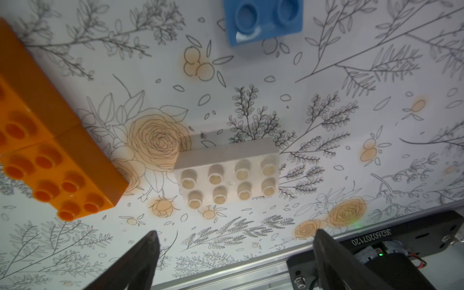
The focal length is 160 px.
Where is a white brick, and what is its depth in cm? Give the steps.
Pixel: (227, 176)
Endpoints: (178, 184), (278, 164)
Size in pixels = √((278 − 178)² + (184 − 164)²) = 102 px
True size ≈ 6.1 cm
Distance = focal length × true size / size in pixels = 160 × 6.1 / 102 = 9.6 cm
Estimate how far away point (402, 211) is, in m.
0.169
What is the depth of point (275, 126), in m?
0.108
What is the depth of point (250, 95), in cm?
9.7
